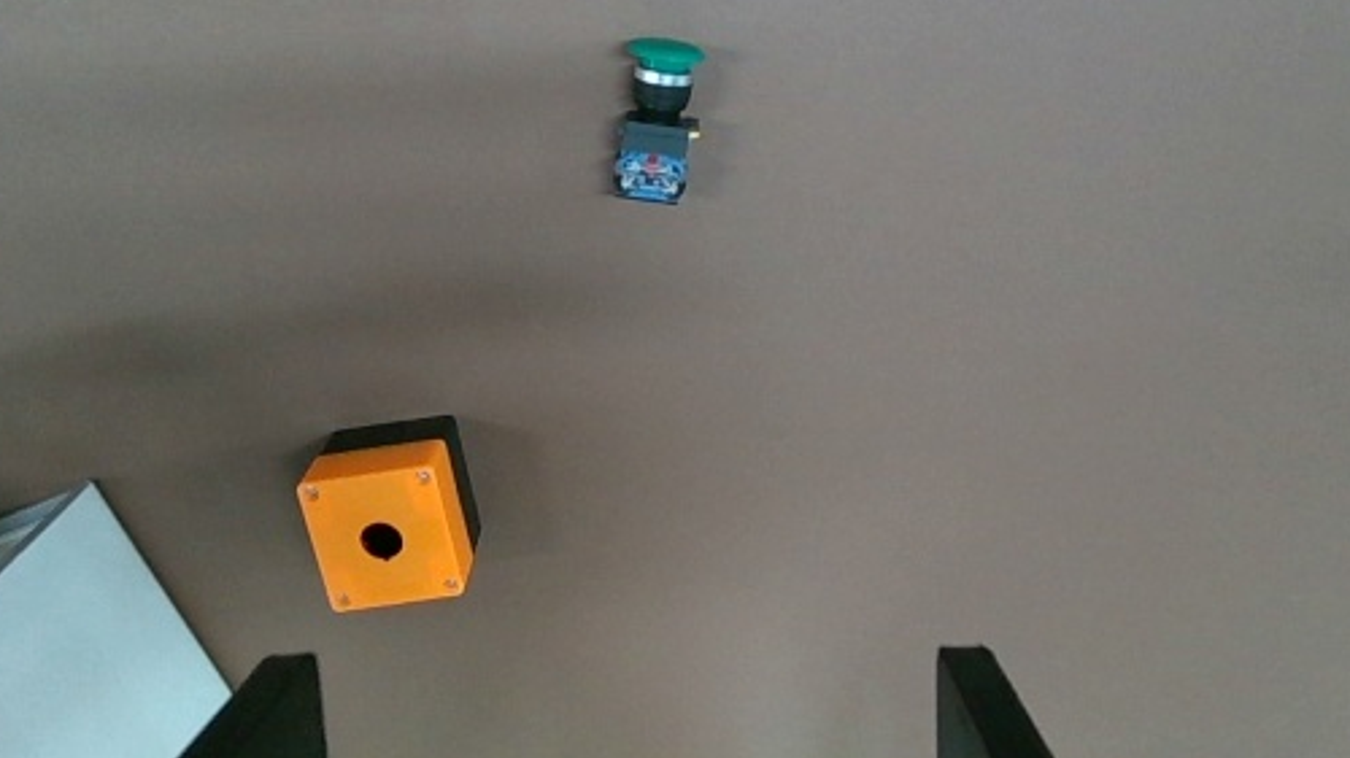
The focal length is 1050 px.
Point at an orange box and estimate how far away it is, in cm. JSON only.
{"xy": [384, 497], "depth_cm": 53.5}
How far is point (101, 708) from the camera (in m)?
0.525
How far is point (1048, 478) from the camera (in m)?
0.615
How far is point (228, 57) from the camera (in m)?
0.524
